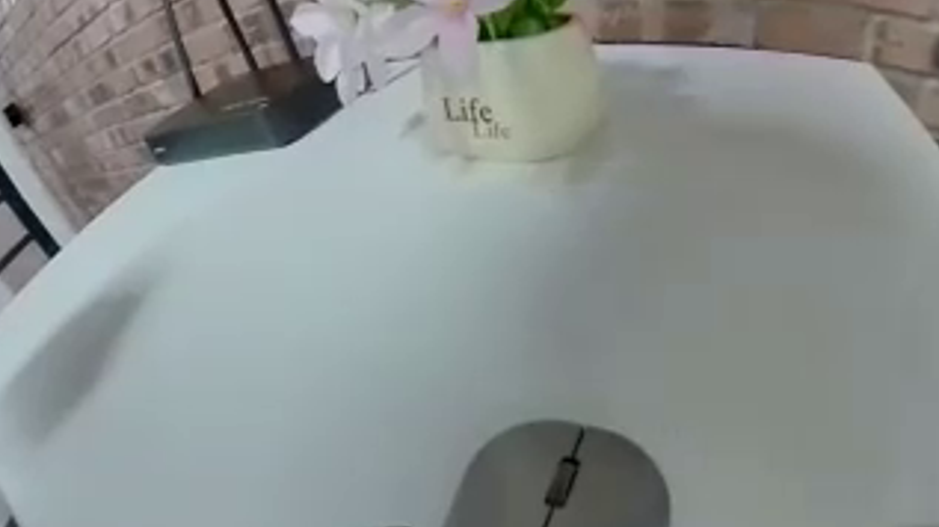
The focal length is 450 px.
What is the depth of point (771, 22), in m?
0.386
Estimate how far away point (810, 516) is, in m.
0.119
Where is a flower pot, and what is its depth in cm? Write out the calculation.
Pixel: (525, 102)
Edges: (501, 43), (529, 161)
Apparent span = √((529 − 501)² + (161 − 43)²) = 121 px
True span ≈ 7.4 cm
Distance from the camera = focal length × true span / apparent span = 450 × 7.4 / 121 = 27.5 cm
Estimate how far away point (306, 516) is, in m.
0.142
